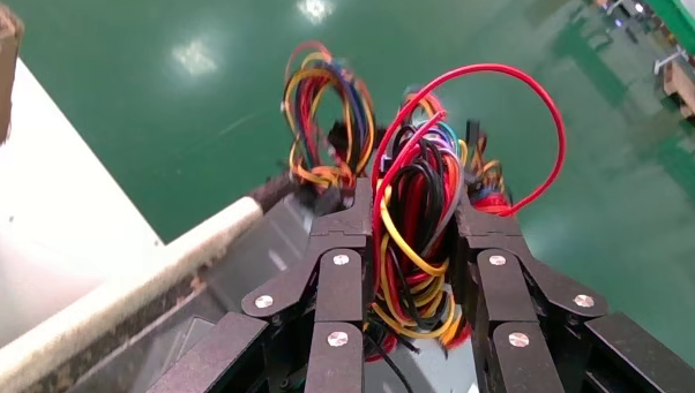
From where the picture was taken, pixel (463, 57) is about 299.1cm away.
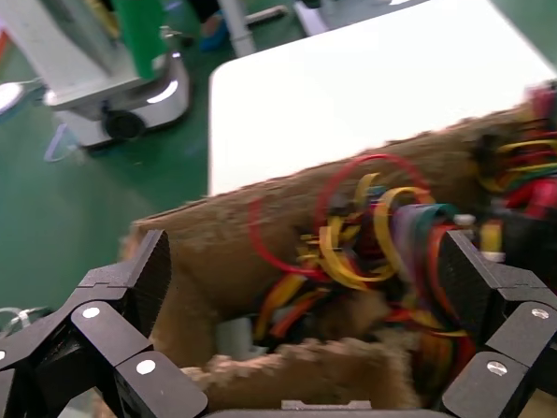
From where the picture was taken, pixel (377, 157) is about 26.5cm away.
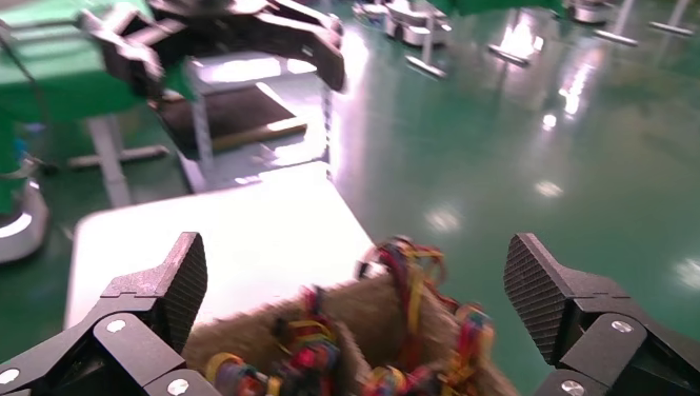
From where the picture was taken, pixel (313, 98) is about 324.4cm away.
